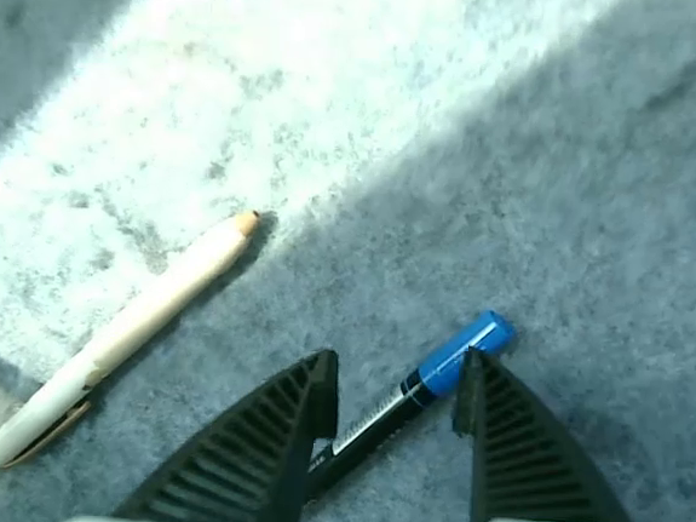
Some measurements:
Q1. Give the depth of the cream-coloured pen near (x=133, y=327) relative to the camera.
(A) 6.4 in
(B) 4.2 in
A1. A

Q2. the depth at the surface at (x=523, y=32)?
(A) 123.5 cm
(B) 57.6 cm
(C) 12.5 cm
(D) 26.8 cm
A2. C

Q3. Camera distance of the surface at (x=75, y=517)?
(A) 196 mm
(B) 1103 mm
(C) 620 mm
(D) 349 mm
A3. A

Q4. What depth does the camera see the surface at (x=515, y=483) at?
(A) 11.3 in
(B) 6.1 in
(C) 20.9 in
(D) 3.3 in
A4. D

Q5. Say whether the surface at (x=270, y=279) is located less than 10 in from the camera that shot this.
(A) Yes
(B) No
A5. A

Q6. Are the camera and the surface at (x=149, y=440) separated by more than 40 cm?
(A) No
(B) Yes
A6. A

